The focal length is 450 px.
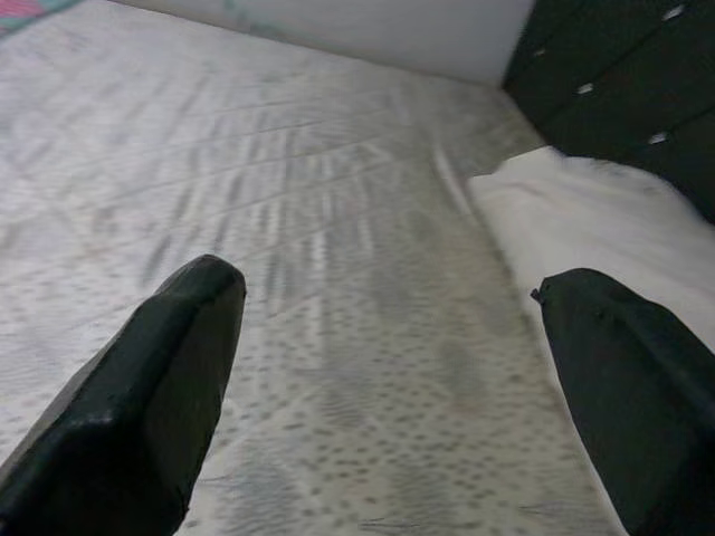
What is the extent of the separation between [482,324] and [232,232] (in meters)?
0.372

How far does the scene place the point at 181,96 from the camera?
0.917 meters

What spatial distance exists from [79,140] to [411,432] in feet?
2.219

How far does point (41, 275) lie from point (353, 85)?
89.6cm

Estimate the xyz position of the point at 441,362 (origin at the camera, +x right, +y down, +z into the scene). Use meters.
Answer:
(0.102, 0.122, 0.556)

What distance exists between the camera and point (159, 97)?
891 mm

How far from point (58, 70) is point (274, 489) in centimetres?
91.1

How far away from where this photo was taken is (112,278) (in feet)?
1.741

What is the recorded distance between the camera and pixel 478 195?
2.701ft

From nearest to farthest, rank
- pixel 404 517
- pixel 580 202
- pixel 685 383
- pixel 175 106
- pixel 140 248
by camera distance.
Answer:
pixel 685 383 < pixel 404 517 < pixel 140 248 < pixel 580 202 < pixel 175 106

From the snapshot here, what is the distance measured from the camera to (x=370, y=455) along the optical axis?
443 millimetres

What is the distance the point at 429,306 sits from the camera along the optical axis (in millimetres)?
628

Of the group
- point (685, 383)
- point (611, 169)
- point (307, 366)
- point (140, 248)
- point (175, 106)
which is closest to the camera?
point (685, 383)

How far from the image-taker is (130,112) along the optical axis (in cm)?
82.6

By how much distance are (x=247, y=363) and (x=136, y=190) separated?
345 mm

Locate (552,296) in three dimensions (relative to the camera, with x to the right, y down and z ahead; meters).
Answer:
(0.043, 0.007, 0.100)

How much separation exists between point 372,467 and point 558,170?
0.558 meters

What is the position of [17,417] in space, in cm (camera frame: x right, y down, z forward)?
(-29.8, 13.4, 39.5)

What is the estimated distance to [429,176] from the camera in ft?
2.995

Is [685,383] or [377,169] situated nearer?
[685,383]

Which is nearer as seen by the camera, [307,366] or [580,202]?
[307,366]

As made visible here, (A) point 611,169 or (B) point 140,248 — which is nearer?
(B) point 140,248

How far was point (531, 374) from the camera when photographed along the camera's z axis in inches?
22.93
